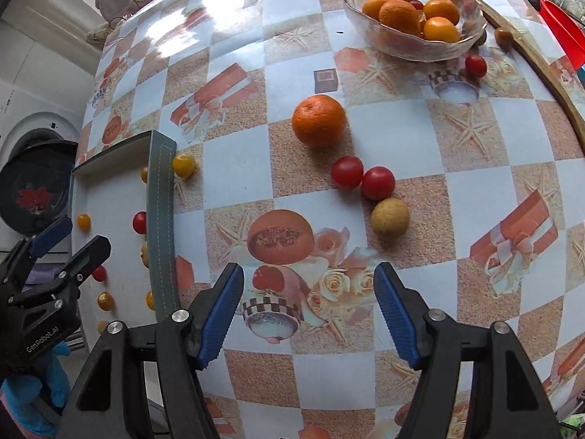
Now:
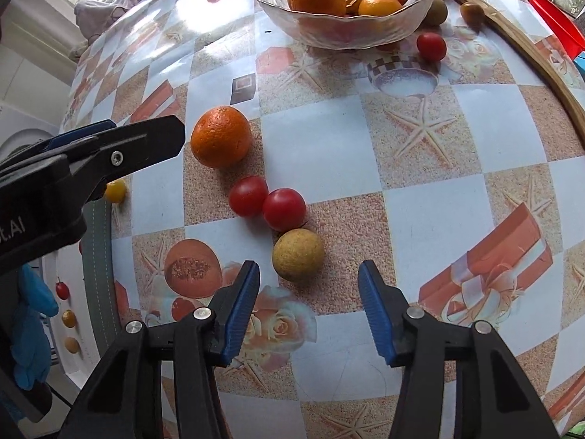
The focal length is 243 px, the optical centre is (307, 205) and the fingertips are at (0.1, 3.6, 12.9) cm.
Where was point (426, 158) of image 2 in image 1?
[473, 151]
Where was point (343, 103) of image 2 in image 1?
[413, 104]
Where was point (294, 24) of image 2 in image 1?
[376, 34]
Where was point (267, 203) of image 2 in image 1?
[366, 177]
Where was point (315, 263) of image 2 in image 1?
[407, 223]
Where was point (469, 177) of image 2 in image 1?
[501, 167]
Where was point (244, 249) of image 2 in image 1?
[336, 217]
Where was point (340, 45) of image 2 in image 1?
[412, 57]
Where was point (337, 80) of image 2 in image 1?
[407, 84]
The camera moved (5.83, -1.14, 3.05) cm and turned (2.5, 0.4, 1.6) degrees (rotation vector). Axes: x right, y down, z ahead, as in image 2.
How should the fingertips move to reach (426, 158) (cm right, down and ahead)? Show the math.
In image 1: (473, 151)
Lens distortion: too large to triangulate
Depth ≈ 12.5 cm
Right of the camera ≈ 6.8 cm
Down from the camera ≈ -2.7 cm
From the fingertips = (right, down, depth) - fingertips = (6.8, -2.7, 12.5) - (0.1, 3.6, 12.9) = (6.7, -6.3, -0.4) cm
Between the fingers? no
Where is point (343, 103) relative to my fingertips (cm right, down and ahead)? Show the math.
In image 1: (413, 104)
Lens distortion: too large to triangulate
Depth ≈ 14.0 cm
Right of the camera ≈ 2.2 cm
Down from the camera ≈ -6.4 cm
From the fingertips = (right, down, depth) - fingertips = (2.2, -6.4, 14.0) - (0.1, 3.6, 12.9) = (2.1, -10.0, 1.1) cm
Between the fingers? no
